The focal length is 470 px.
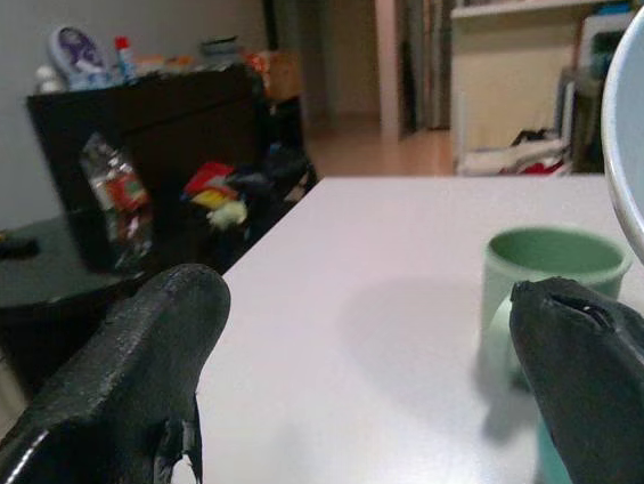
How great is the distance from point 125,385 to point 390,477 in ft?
0.740

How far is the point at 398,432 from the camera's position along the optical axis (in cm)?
27.4

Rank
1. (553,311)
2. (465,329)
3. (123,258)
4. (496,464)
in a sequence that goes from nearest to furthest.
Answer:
(553,311), (496,464), (465,329), (123,258)

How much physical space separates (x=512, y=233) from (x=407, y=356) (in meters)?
0.114

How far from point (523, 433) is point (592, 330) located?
22.5 centimetres

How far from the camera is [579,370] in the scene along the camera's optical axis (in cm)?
7.3

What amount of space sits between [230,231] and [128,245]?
9.95 inches

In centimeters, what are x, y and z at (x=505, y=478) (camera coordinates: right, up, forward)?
(9.7, -12.4, 23.7)

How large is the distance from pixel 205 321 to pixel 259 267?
40.9 centimetres

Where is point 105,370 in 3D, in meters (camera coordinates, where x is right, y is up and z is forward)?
(-0.029, -0.017, 0.061)

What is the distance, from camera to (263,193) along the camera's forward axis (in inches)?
46.62

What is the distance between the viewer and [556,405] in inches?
3.22

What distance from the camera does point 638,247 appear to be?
0.147 meters

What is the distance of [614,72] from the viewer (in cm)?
16.9

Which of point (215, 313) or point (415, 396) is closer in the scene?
point (215, 313)

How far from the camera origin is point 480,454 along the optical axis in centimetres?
25.1

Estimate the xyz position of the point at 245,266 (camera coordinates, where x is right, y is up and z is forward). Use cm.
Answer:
(-8.2, -2.7, 50.4)

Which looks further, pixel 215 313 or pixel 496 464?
pixel 496 464

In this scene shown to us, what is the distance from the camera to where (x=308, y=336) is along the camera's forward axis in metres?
0.372

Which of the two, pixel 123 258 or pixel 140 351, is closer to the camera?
pixel 140 351

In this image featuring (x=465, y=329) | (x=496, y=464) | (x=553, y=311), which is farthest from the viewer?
(x=465, y=329)

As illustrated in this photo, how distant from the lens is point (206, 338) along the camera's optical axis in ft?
0.301

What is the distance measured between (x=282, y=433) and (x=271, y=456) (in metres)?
0.017
